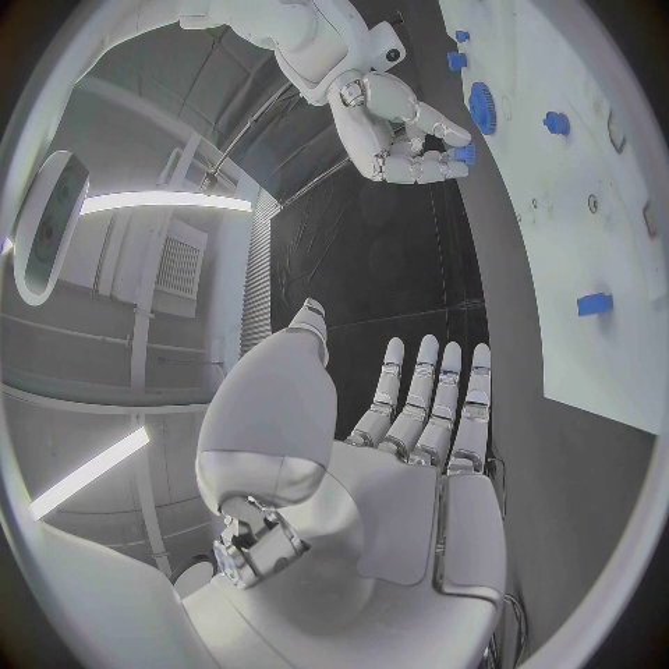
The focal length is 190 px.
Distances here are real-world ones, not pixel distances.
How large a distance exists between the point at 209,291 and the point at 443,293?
254.9 centimetres

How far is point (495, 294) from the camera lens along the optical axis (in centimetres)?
28.4

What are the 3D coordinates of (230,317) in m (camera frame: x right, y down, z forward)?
(-1.165, -0.178, 1.887)

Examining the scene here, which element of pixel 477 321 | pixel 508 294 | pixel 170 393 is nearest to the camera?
pixel 508 294

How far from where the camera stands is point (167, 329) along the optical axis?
1764 mm

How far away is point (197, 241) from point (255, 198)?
2.688 feet

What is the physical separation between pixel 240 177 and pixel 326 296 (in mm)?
2273

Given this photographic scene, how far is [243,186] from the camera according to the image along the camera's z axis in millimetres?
2077

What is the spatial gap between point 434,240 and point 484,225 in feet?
1.374

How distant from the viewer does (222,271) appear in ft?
6.765

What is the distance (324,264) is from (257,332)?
0.913 m

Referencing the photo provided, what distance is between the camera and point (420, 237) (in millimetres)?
716

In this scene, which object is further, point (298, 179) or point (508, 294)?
point (298, 179)

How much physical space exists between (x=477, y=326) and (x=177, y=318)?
109.28 inches

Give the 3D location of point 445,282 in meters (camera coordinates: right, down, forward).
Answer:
(0.411, -0.169, 0.652)

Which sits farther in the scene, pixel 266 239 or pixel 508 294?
pixel 266 239

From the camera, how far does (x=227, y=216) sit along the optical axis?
2.089 m

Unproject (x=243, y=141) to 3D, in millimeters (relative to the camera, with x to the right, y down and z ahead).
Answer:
(-576, -958, 845)

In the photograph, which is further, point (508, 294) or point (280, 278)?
point (280, 278)

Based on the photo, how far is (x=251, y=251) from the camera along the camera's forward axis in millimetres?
1852

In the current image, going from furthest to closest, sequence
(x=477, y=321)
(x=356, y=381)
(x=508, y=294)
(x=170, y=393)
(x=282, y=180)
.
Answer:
1. (x=170, y=393)
2. (x=282, y=180)
3. (x=356, y=381)
4. (x=477, y=321)
5. (x=508, y=294)

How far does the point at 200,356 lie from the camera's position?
210.0cm

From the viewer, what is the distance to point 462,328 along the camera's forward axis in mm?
607
